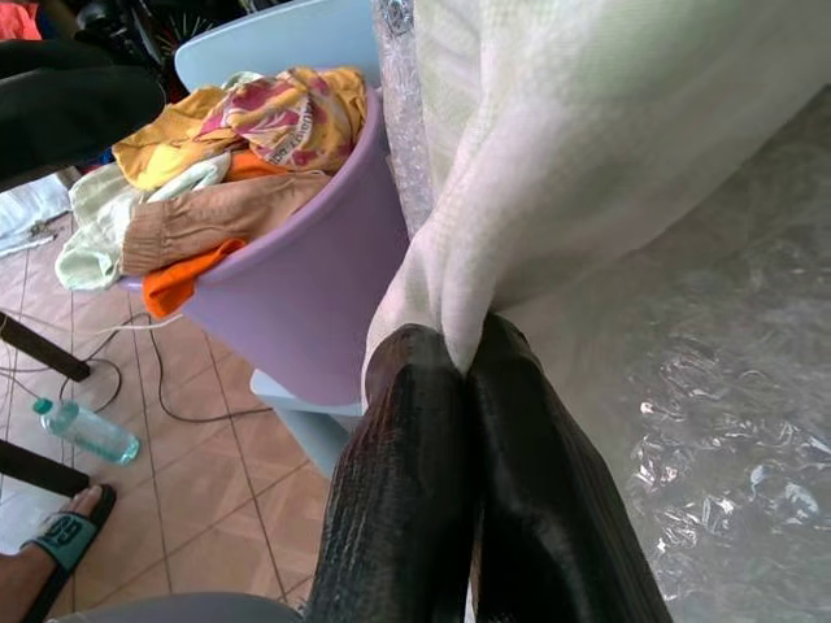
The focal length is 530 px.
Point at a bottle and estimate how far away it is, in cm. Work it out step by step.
Position in the image: (86, 427)
Endpoints: (77, 445), (94, 412)
Apparent size = √((94 − 77)² + (445 − 412)²) = 37 px
Physical size ≈ 7.3 cm
Distance = focal length × physical size / apparent size = 530 × 7.3 / 37 = 104.6 cm
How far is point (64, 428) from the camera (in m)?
1.040
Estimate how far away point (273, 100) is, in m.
0.485
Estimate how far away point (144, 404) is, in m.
1.234
